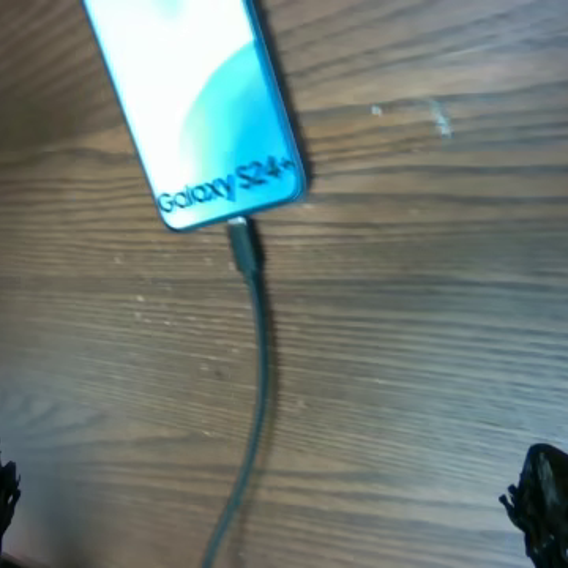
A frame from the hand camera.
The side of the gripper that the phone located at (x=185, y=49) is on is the left.
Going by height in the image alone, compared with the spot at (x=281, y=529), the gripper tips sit higher.
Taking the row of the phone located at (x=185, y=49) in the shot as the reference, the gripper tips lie below it.
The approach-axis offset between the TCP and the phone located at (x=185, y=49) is 0.139 meters.
